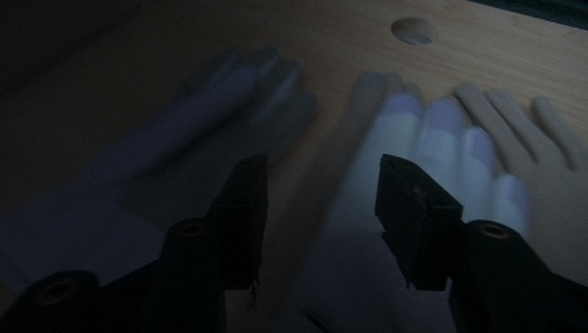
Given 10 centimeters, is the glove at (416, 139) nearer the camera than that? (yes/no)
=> No.
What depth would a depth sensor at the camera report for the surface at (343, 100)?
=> 26.6 centimeters.
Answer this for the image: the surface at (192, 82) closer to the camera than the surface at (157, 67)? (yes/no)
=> Yes.
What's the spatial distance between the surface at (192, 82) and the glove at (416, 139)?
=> 17.9 centimeters.
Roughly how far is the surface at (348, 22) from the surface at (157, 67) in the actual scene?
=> 20.8 centimeters.
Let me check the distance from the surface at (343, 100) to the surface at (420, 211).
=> 20.6 centimeters.
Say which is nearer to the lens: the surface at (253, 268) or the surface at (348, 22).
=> The surface at (253, 268).
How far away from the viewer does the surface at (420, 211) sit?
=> 7.3 centimeters.
